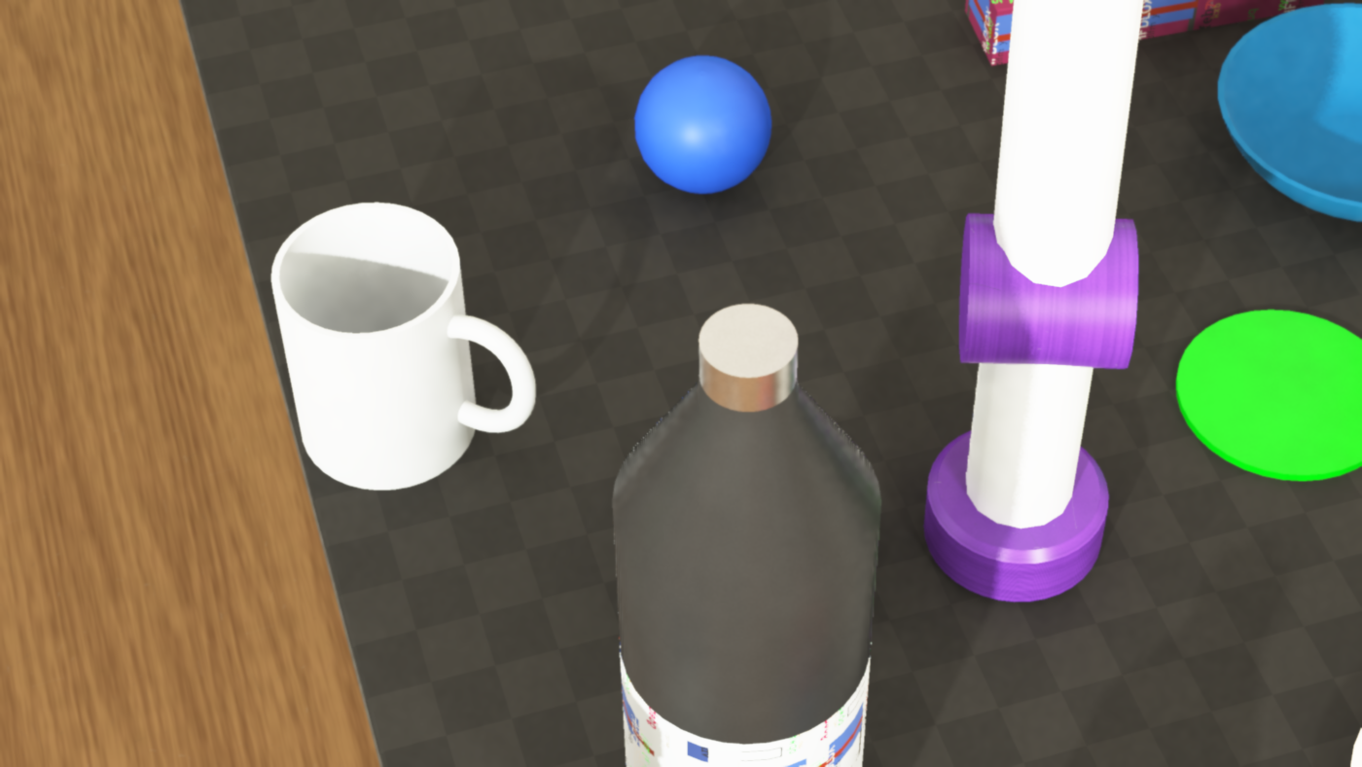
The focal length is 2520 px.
the bottle seen at x=745, y=566 distance from lens: 0.790m.
depth to the mug seen at x=397, y=376: 1.072m.
the spot at x=1348, y=444 depth value: 1.131m.
depth at the ball seen at x=702, y=125: 1.198m.
farthest of the coaster seen at x=1275, y=394 and the spot at x=53, y=551: The spot at x=53, y=551.
the spot at x=974, y=250 z-depth: 0.962m.
viewer distance to the spot at x=734, y=207: 1.240m.
the spot at x=526, y=300 camera distance: 1.201m.
